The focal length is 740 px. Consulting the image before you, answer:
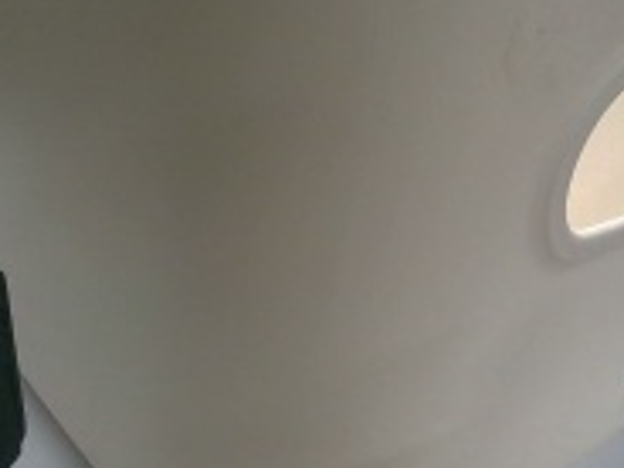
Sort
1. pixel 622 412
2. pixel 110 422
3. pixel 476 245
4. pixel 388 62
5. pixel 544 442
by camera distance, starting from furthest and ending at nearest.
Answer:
pixel 622 412 > pixel 544 442 > pixel 110 422 > pixel 476 245 > pixel 388 62

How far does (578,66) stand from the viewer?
0.352 feet

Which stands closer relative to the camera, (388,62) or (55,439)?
(388,62)

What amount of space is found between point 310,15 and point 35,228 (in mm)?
91

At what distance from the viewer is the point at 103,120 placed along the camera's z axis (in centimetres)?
11.8

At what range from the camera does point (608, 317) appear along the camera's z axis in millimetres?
161

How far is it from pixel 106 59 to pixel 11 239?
7.7 cm

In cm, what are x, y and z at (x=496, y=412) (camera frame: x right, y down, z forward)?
(3.7, 3.6, 14.8)

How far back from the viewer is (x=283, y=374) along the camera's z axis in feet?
0.373

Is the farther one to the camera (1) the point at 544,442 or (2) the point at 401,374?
(1) the point at 544,442

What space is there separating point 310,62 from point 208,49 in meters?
0.014

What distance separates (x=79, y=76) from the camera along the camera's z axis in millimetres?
121

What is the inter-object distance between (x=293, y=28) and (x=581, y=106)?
0.049 meters

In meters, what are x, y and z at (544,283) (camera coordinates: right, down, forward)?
(0.042, 0.009, 0.132)

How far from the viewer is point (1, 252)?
183mm

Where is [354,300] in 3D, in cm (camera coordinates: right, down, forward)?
(0.6, 1.0, 10.7)

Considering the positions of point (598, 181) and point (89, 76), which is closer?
point (89, 76)

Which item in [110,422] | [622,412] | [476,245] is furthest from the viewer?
[622,412]

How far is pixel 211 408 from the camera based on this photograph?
0.121 metres

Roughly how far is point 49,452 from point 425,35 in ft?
0.491

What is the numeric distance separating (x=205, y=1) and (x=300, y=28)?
0.042 ft

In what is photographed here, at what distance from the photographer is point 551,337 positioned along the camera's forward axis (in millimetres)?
146

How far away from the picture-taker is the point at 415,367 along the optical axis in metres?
0.121
